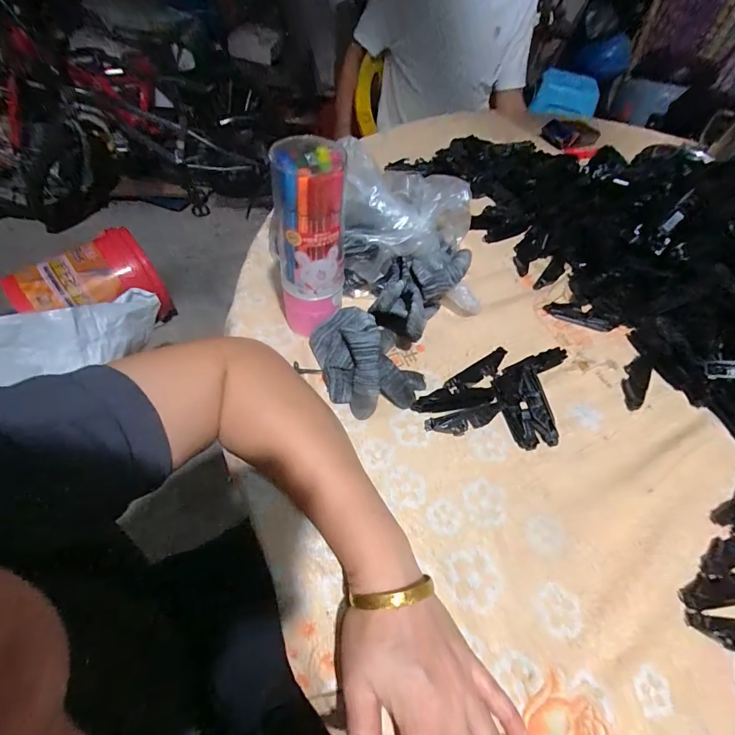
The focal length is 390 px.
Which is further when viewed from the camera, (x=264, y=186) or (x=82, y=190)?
(x=264, y=186)

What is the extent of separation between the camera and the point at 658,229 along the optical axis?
0.466m

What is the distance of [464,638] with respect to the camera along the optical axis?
26.5 centimetres

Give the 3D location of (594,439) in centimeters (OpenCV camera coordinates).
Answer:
(21.6, 6.8, 37.0)

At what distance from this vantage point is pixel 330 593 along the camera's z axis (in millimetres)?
281

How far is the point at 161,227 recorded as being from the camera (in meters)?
1.462

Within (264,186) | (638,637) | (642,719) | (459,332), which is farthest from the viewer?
(264,186)

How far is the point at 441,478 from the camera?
0.336 m

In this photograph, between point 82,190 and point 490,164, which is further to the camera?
point 82,190

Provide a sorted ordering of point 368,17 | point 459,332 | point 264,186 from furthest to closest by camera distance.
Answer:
point 264,186, point 368,17, point 459,332

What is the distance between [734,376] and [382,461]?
0.386 m

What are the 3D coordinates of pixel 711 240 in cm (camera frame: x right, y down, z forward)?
(39.2, -14.5, 44.3)

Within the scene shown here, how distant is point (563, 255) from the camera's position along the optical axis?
0.515 metres

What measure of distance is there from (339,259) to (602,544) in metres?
0.322

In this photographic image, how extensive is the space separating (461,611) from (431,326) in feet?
0.892

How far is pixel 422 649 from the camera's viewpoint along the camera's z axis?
0.746 ft

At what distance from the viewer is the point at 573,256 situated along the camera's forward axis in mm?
511

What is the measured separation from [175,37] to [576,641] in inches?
65.29

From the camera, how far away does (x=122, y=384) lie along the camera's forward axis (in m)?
0.244

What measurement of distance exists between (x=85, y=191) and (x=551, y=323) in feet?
5.169

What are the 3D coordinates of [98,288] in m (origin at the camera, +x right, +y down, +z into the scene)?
(-0.716, -0.209, 1.033)

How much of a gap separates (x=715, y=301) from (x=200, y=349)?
540 millimetres

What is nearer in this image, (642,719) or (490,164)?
(642,719)
